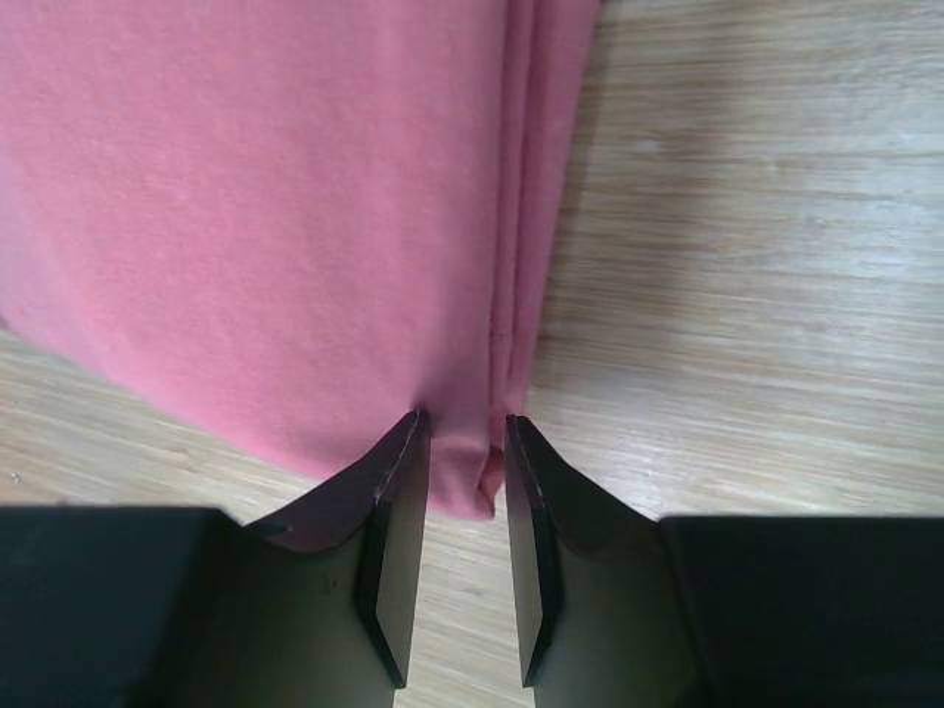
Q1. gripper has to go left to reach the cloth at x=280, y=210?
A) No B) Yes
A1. B) Yes

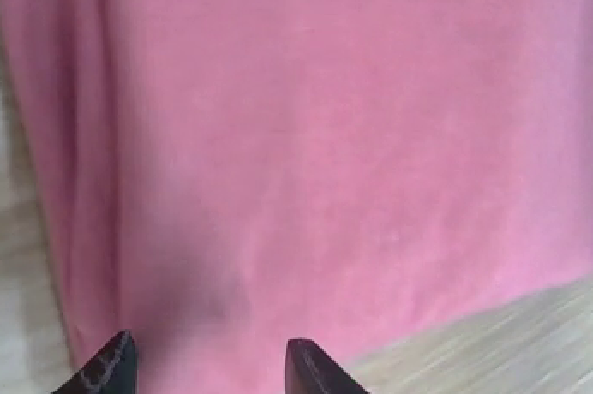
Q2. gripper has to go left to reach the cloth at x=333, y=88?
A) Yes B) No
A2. B) No

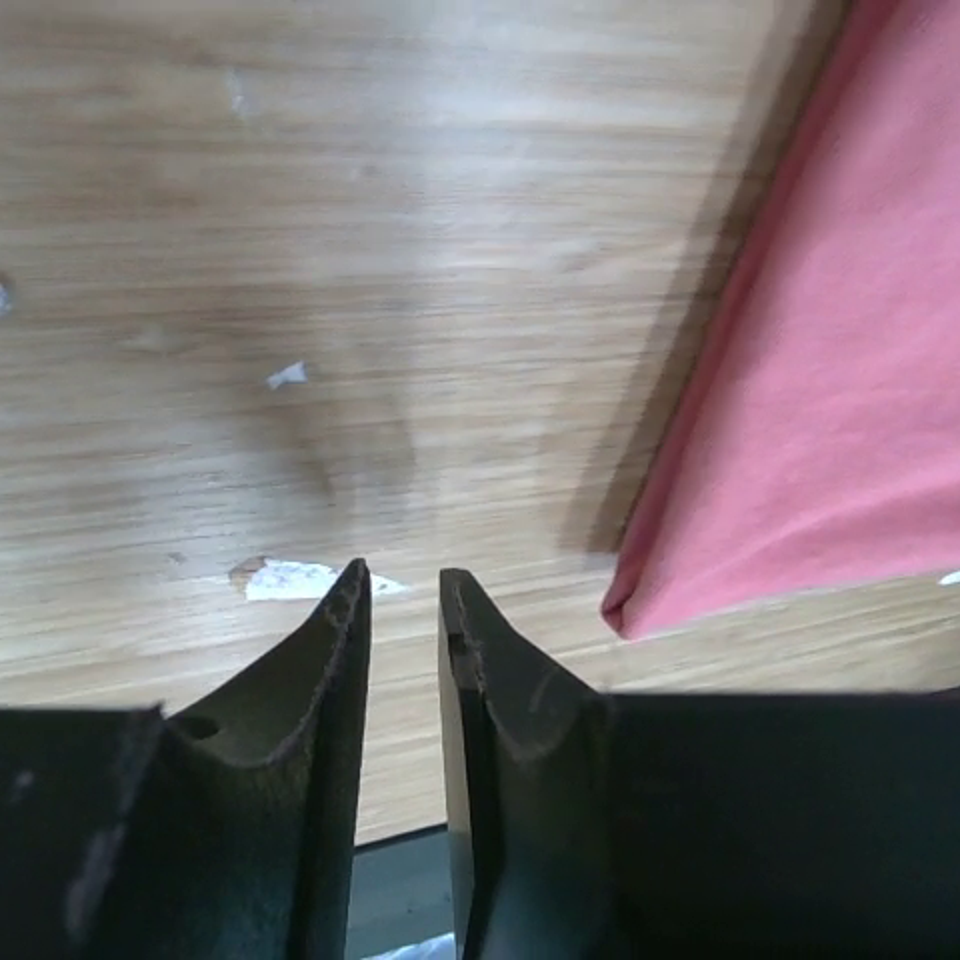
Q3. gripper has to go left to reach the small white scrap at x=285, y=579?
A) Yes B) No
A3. A) Yes

